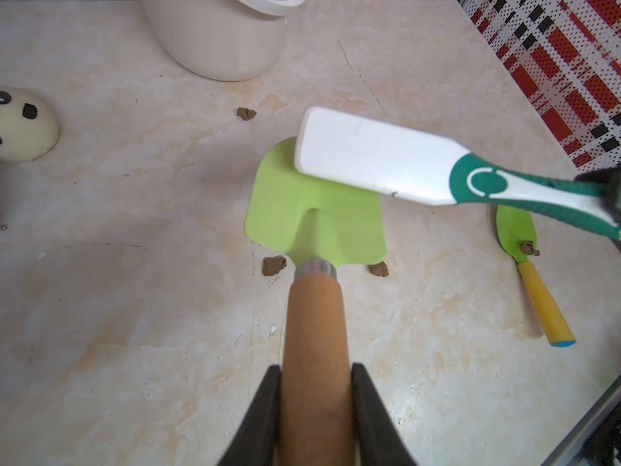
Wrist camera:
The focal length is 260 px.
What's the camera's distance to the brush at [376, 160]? 134mm
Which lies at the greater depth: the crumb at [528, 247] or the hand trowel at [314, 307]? the crumb
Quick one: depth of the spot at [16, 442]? 203mm
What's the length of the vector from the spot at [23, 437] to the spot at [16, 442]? 4mm
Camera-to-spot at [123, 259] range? 259mm
